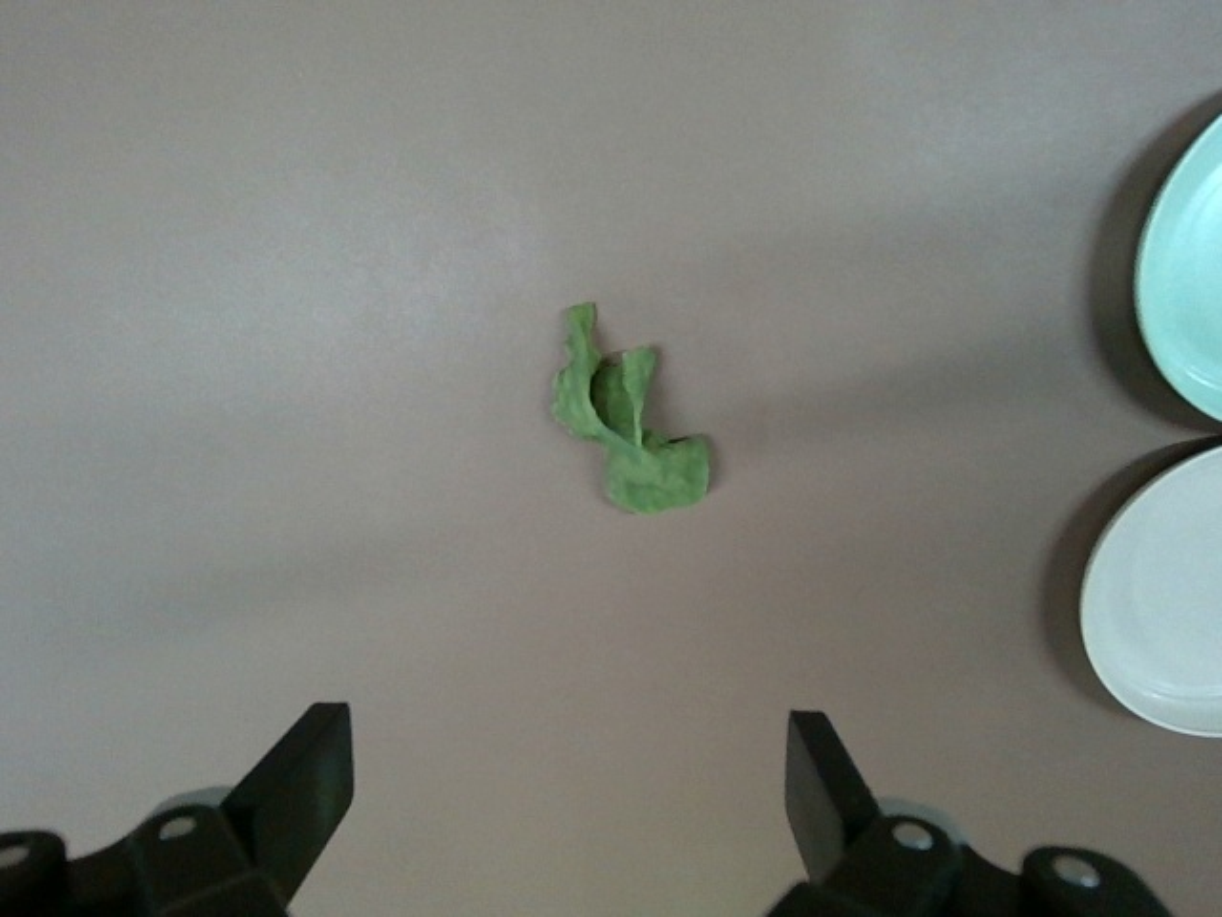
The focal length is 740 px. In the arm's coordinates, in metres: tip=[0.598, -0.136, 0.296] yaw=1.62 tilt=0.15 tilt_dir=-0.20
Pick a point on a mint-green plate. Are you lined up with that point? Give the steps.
Mint-green plate: pixel (1180, 239)
Where the gripper would land: (616, 467)
Error right in the image ≈ 0.315 m
Error up in the image ≈ 0.121 m
Image right, in the arm's axes = (cos(yaw), sin(yaw)) = (cos(1.62), sin(1.62)) = (-0.049, 0.999)
Image up, in the arm's axes = (-sin(yaw), cos(yaw)) = (-0.999, -0.049)
Move = error right × image right + error up × image up = 0.315 × (-0.049, 0.999) + 0.121 × (-0.999, -0.049) = (-0.136, 0.309) m
Target = tip + move = (0.598, -0.136) + (-0.136, 0.309) = (0.462, 0.173) m
Distance to move = √((-0.136)² + 0.309²) = 0.338 m
Lined up (within 0.02 m)? 0.338 ≥ 0.02, so no
